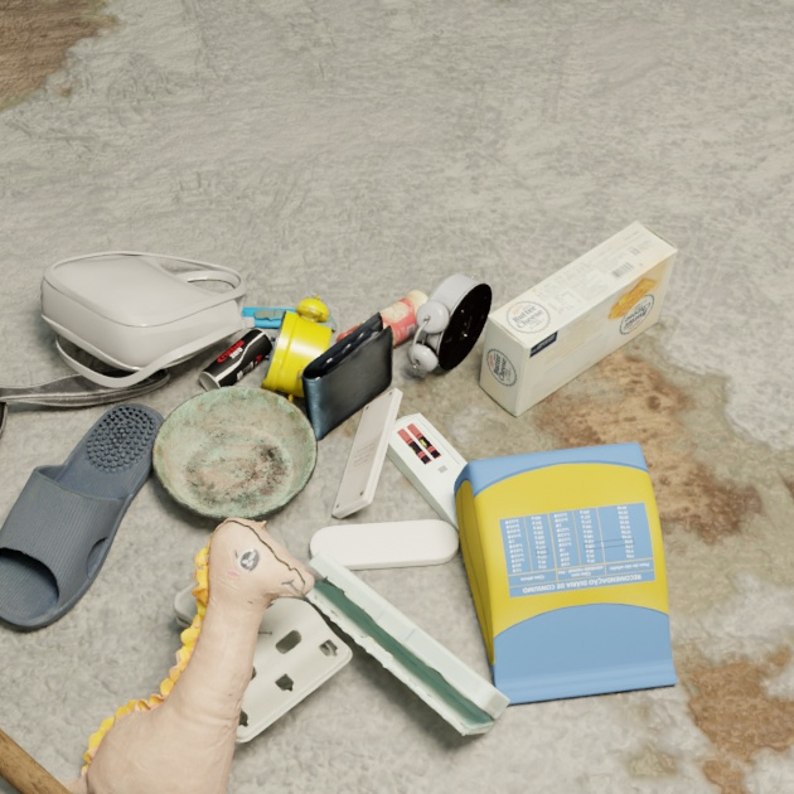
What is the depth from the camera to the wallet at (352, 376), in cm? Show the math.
Edges: (305, 408), (393, 341)
Actual span parallel to the image plane ≈ 10.9 cm
Apparent span = √((393 - 305)² + (408 - 341)²) = 111 px
Focal length ≈ 1160 px
Depth = focal length × actual span / apparent span = 1160 × 10.9 / 111 = 113.9 cm
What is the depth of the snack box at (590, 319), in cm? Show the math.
Edges: (480, 382), (676, 249)
Actual span parallel to the image plane ≈ 23.6 cm
Apparent span = √((676 - 480)² + (382 - 249)²) = 237 px
Depth = focal length × actual span / apparent span = 1160 × 23.6 / 237 = 115.5 cm
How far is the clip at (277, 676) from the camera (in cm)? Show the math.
Edges: (188, 585), (287, 712)
Actual span parallel to the image plane ≈ 13.8 cm
Apparent span = √((287 - 188)² + (712 - 585)²) = 161 px
Depth = focal length × actual span / apparent span = 1160 × 13.8 / 161 = 99.4 cm
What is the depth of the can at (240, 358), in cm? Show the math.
Edges: (204, 389), (268, 334)
Actual span parallel to the image plane ≈ 8.7 cm
Apparent span = √((268 - 204)² + (389 - 334)²) = 84 px
Depth = focal length × actual span / apparent span = 1160 × 8.7 / 84 = 120.1 cm
